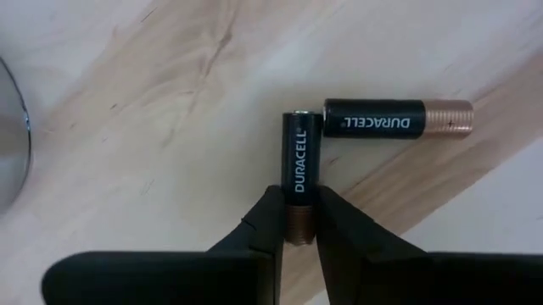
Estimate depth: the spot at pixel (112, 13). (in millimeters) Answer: 87 millimeters
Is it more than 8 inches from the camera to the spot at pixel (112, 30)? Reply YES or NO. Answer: NO
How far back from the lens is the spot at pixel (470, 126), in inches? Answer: 3.3 inches
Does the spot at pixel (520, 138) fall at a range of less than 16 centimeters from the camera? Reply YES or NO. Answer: YES
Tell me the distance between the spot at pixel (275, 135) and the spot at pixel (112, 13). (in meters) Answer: 0.065 meters
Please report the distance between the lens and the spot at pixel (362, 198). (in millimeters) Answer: 97 millimeters
